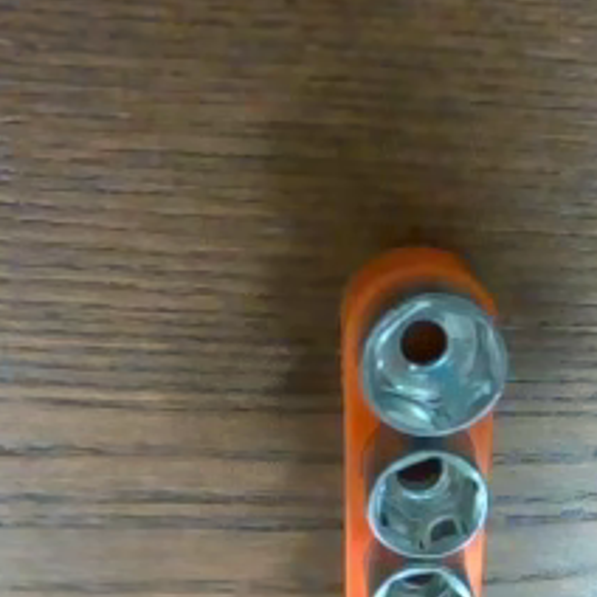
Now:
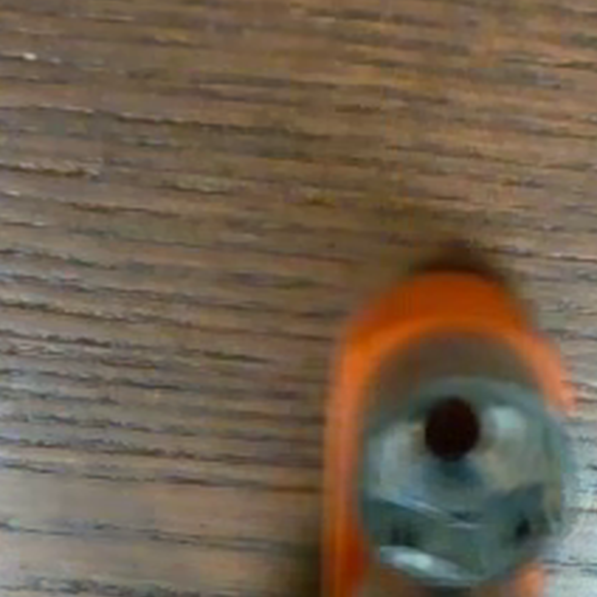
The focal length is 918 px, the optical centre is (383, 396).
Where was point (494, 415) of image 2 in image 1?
[446, 327]
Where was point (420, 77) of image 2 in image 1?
[383, 116]
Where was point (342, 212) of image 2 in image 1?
[336, 208]
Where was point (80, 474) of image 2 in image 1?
[157, 409]
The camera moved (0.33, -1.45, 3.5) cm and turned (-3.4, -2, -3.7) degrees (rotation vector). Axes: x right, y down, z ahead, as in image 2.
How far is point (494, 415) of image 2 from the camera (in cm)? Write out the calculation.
In image 1: (446, 327)
Lens distortion: small
With the camera's turn undone = (446, 327) rotated by (3.4, 2, 3.7) degrees = (485, 277)
Disparity in y = 277 - 415 = -138 px
Pixels from centre = 277 - 396 = -119 px
Depth = (focal length · move down - pixels from centre · move ahead) / disparity = (918 · (-1.45) - (-119) · 3.5) / (-138) = (-1331.1 - (-416.5)) / (-138) = -914.6 / (-138) = 6.6 cm
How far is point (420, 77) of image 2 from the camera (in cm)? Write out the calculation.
In image 1: (383, 116)
Lens distortion: small
With the camera's turn undone = (383, 116) rotated by (3.4, 2, 3.7) degrees = (436, 57)
Disparity in y = 57 - 77 = -20 px
Pixels from centre = 57 - 396 = -339 px
Depth = (focal length · move down - pixels from centre · move ahead) / disparity = (918 · (-1.45) - (-339) · 3.5) / (-20) = (-1331.1 - (-1186.5)) / (-20) = -144.6 / (-20) = 7.2 cm
